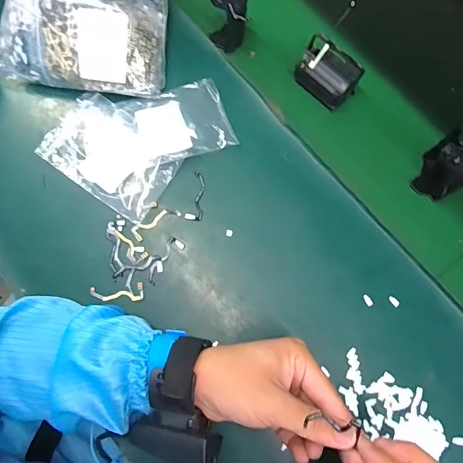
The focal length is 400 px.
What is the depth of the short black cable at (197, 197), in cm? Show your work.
Edges: (201, 173), (190, 220)
Real size ≈ 5.3 cm
Size in the image = √((201 - 190)² + (220 - 173)²) = 48 px
Distance = focal length × real size / size in the image = 400 × 5.3 / 48 = 44.2 cm
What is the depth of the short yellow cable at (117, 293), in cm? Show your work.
Edges: (91, 295), (143, 290)
Real size ≈ 5.4 cm
Size in the image = √((143 - 91)² + (295 - 290)²) = 52 px
Distance = focal length × real size / size in the image = 400 × 5.4 / 52 = 41.5 cm
